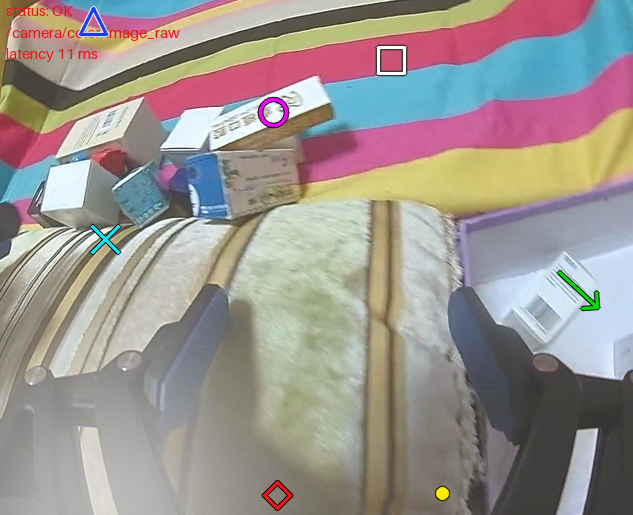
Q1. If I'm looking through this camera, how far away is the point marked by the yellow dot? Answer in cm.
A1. 9.6 cm.

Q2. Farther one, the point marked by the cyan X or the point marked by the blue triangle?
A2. The point marked by the blue triangle.

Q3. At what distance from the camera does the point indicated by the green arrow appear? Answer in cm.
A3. 23.3 cm.

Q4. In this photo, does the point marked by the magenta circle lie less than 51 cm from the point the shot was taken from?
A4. Yes.

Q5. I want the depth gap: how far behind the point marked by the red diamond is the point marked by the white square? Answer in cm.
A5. 18.7 cm.

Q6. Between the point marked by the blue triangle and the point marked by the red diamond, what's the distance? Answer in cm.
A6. 69.4 cm.

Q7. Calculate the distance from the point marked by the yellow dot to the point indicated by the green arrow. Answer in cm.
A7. 23.8 cm.

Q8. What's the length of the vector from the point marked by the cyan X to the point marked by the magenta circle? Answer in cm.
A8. 12.9 cm.

